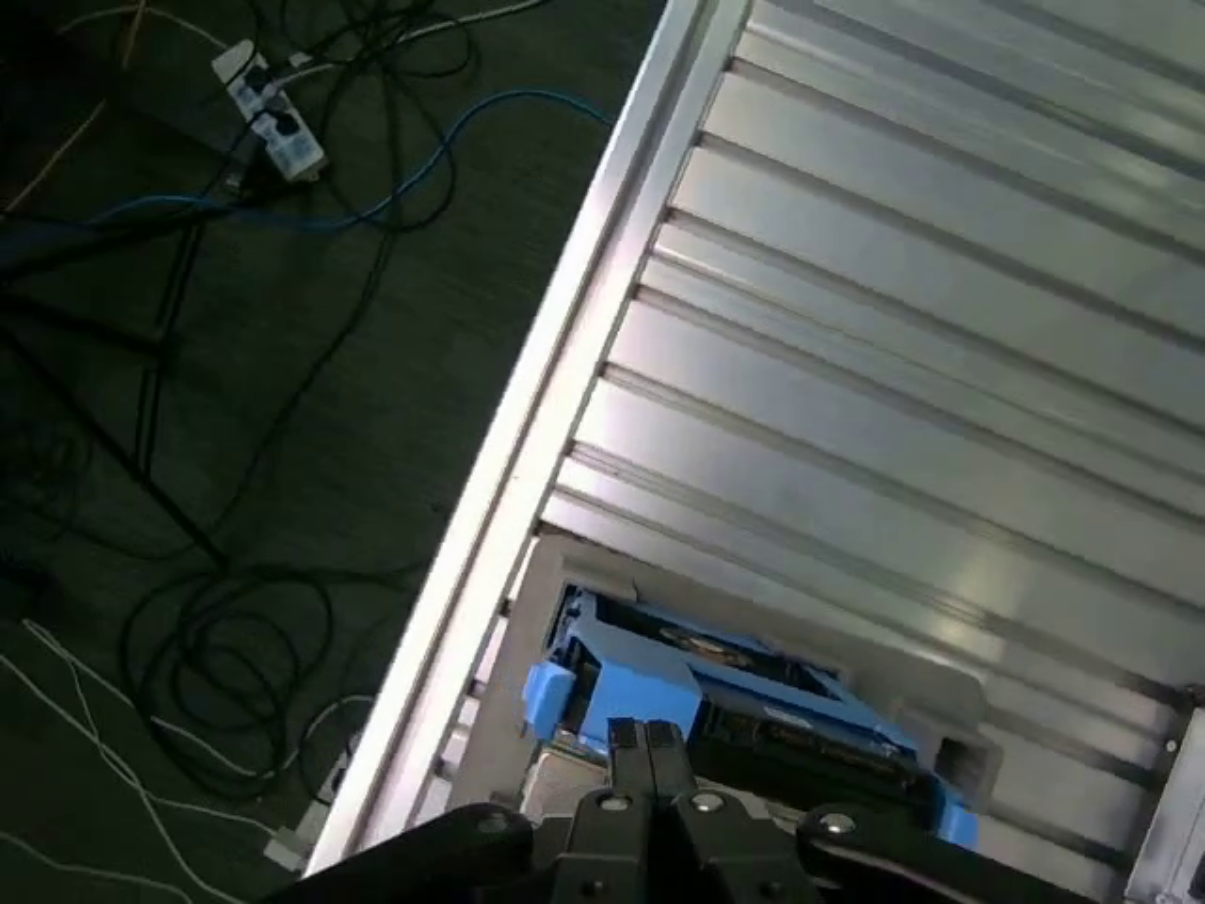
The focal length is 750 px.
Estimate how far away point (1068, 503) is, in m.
0.348
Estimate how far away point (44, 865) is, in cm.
117.8
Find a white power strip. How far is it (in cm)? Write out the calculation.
Location: (240, 66)
Edges: (228, 49), (313, 178)
Span in the image = sqrt((313 - 228)**2 + (178 - 49)**2) = 154 px
True span ~ 24.1 cm
Depth = focal length * true span / span in the image = 750 * 24.1 / 154 = 117.4 cm
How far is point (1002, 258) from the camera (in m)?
0.352
